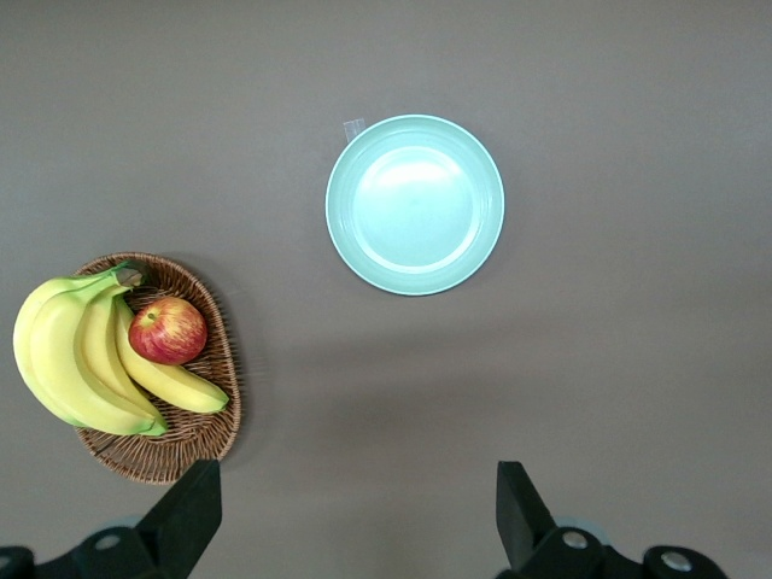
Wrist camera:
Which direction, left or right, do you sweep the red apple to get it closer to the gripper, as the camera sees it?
right
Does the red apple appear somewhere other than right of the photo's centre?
yes
